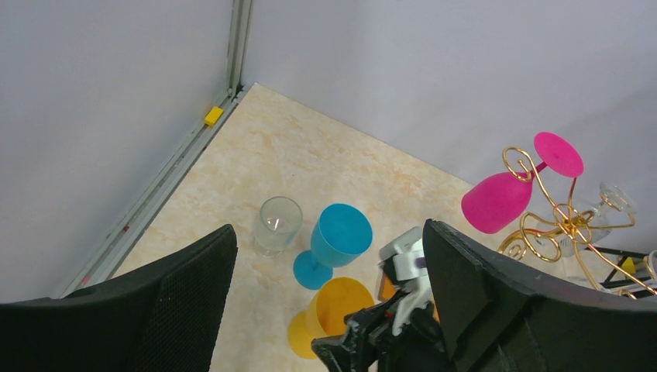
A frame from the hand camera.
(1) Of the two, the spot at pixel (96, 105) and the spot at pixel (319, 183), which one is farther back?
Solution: The spot at pixel (319, 183)
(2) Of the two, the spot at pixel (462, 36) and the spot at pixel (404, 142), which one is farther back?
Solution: The spot at pixel (404, 142)
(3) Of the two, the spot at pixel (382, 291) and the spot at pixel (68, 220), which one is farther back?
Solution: The spot at pixel (382, 291)
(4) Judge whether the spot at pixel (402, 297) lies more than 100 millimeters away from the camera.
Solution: Yes
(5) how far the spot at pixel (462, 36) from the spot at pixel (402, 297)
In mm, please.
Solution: Approx. 547 millimeters
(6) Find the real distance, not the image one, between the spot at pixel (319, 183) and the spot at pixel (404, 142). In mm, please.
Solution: Approx. 269 millimeters
